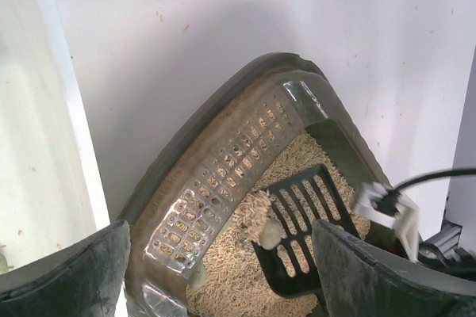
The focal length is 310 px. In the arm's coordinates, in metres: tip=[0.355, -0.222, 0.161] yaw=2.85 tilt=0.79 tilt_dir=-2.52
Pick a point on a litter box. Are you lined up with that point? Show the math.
Litter box: at (281, 97)
Spot straight below the gripper: (160, 189)
Offset right in the image ≈ 0.098 m
Offset up in the image ≈ 0.061 m
Image right, in the arm's axes = (cos(yaw), sin(yaw)) = (cos(2.85), sin(2.85)) = (-0.958, 0.287)
Image up, in the arm's axes = (-sin(yaw), cos(yaw)) = (-0.287, -0.958)
Move = offset right · image right + offset up · image up = 0.098 · (-0.958, 0.287) + 0.061 · (-0.287, -0.958) = (-0.111, -0.030) m
Target = tip + move = (0.355, -0.222) + (-0.111, -0.030) = (0.244, -0.252) m
Distance to move = √((-0.111)² + (-0.030)²) = 0.115 m
Lined up (within 0.02 m)? 0.115 ≥ 0.02, so no
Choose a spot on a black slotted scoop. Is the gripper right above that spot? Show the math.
Black slotted scoop: at (293, 284)
Spot straight below the gripper: (160, 189)
Offset right in the image ≈ 0.125 m
Offset up in the image ≈ -0.114 m
Image right, in the arm's axes = (cos(yaw), sin(yaw)) = (cos(2.85), sin(2.85)) = (-0.958, 0.287)
Image up, in the arm's axes = (-sin(yaw), cos(yaw)) = (-0.287, -0.958)
Move = offset right · image right + offset up · image up = 0.125 · (-0.958, 0.287) + (-0.114) · (-0.287, -0.958) = (-0.087, 0.145) m
Target = tip + move = (0.355, -0.222) + (-0.087, 0.145) = (0.268, -0.077) m
Distance to move = √((-0.087)² + 0.145²) = 0.169 m
Lined up (within 0.02 m)? 0.169 ≥ 0.02, so no
